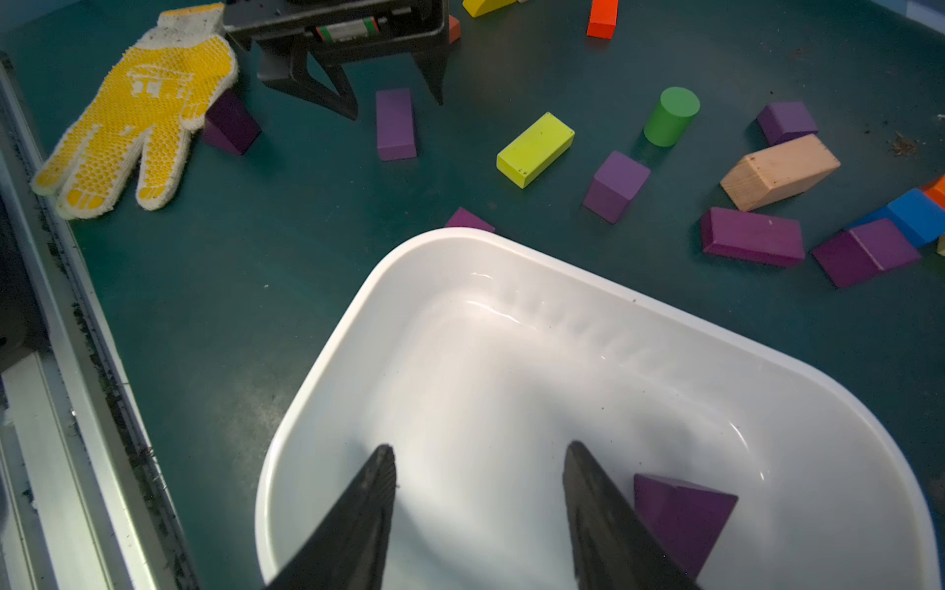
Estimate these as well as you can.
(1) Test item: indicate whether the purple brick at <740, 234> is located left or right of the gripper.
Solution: right
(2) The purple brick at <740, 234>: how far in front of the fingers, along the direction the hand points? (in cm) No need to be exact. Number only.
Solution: 16
